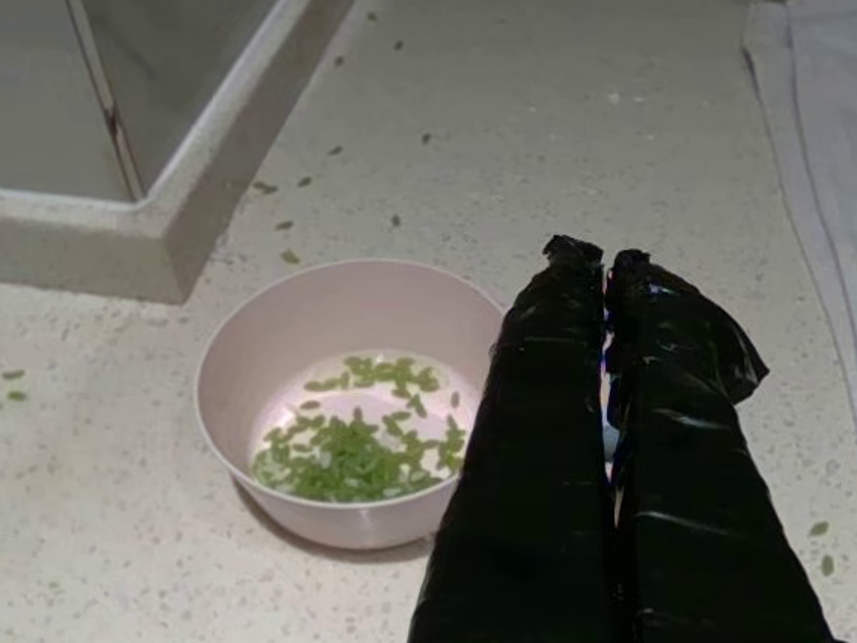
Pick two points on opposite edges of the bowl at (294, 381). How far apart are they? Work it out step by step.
Physical size ≈ 9.6 cm
Opposite edges: (203, 356), (444, 424)
Apparent size = √((444 − 203)² + (424 − 356)²) = 250 px
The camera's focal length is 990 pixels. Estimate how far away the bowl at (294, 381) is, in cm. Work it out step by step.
Distance from the camera = focal length × physical size ÷ apparent size = 990 × 9.6 ÷ 250 = 38.0 cm
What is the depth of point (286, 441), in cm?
38.8
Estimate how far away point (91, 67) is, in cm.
37.7
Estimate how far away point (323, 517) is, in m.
0.336
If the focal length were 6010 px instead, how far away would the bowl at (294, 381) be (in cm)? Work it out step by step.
Distance from the camera = focal length × physical size ÷ apparent size = 6010 × 9.6 ÷ 250 = 230.8 cm
